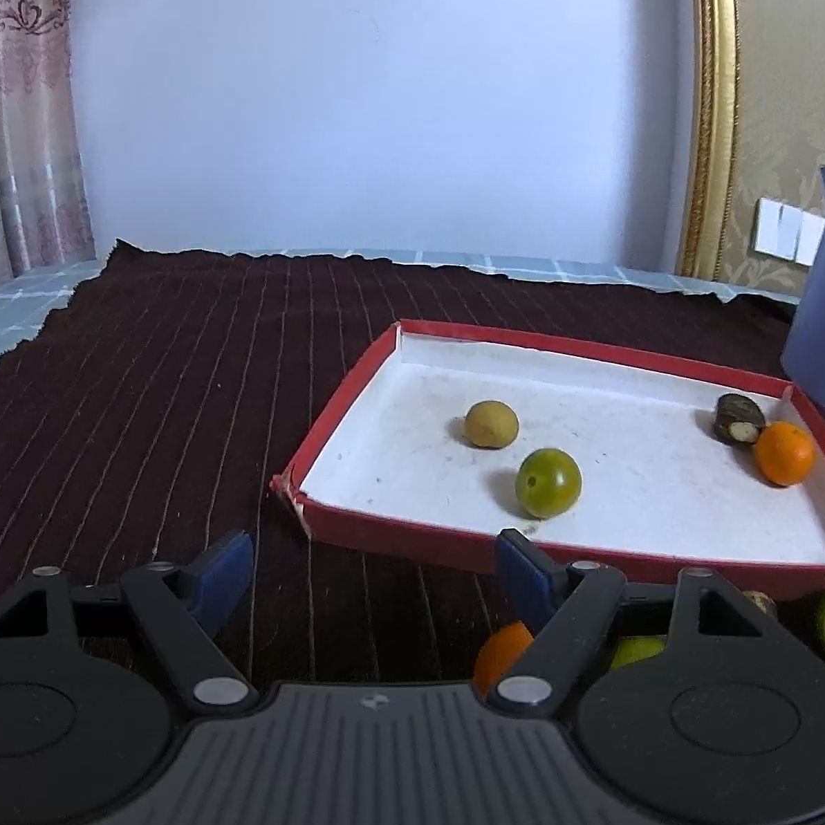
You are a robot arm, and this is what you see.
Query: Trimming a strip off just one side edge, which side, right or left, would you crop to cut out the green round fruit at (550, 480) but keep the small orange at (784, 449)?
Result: left
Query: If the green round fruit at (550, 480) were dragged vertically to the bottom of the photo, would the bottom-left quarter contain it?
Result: no
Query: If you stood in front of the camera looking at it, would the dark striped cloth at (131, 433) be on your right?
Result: yes
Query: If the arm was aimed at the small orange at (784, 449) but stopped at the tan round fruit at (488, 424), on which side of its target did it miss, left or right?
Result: left
